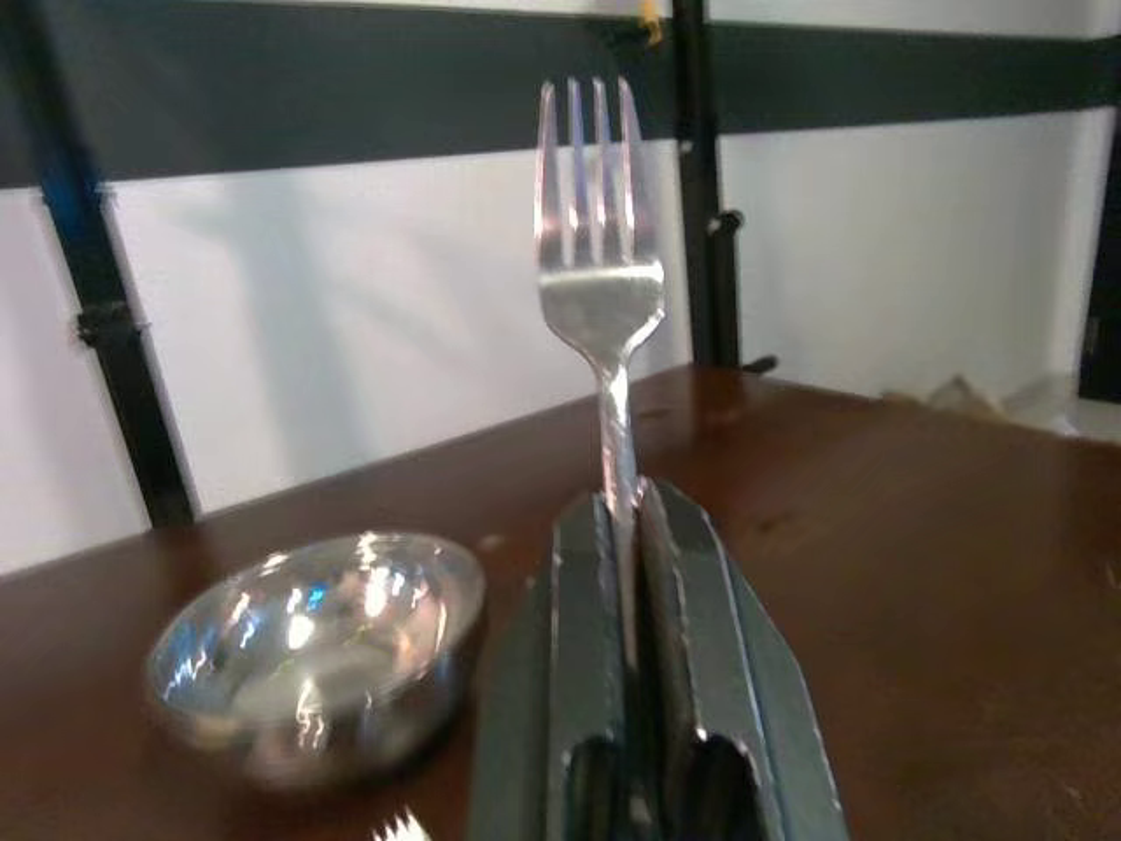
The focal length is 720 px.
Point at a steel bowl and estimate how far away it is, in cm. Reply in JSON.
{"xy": [312, 666], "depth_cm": 36.0}
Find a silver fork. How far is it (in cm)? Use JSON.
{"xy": [598, 254], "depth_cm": 13.3}
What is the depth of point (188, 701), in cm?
31.5
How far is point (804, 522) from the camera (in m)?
0.52
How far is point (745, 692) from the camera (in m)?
0.07
